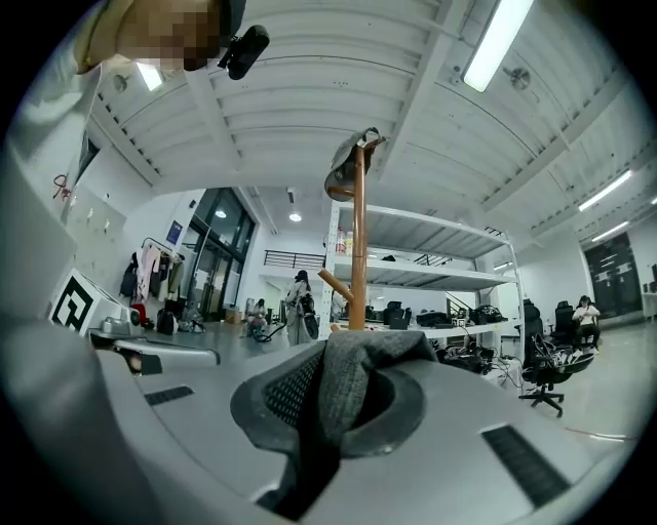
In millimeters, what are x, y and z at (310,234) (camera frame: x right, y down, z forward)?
(-892, -1282, 6338)

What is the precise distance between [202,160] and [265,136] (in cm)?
106.6

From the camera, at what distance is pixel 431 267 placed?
3.066ft

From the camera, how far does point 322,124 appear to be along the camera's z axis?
1.290 metres

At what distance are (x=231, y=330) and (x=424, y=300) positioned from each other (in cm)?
524.6

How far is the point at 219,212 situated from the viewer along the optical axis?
13.101 feet

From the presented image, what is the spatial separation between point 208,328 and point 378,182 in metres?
4.554

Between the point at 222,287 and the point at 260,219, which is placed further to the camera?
the point at 260,219

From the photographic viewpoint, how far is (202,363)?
0.348 feet

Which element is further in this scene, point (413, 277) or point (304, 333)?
point (304, 333)

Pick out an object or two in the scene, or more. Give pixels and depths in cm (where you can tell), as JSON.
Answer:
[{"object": "cap", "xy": [351, 165]}, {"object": "coat rack", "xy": [358, 257], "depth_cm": 32.0}]

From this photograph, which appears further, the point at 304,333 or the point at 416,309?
the point at 416,309

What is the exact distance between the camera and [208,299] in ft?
12.502

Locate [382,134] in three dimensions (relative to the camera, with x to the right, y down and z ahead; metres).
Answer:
(0.538, -1.395, 1.327)

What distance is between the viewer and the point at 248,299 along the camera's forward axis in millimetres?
5327

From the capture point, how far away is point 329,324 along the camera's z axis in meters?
0.792

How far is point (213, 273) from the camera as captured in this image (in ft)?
13.134

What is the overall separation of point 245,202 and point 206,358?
613.5 cm
